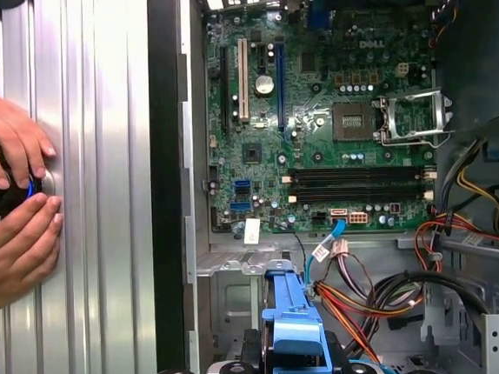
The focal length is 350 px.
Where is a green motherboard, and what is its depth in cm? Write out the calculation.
Position in the image: (298, 160)
Opposite edges: (319, 29), (321, 230)
Apparent size = sqrt((321 - 319)^2 + (230 - 29)^2) = 201 px
Physical size ≈ 21.9 cm
Depth = focal length * physical size / apparent size = 350 * 21.9 / 201 = 38.1 cm
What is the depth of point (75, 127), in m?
0.40
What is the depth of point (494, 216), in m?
0.37
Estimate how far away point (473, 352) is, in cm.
30.2
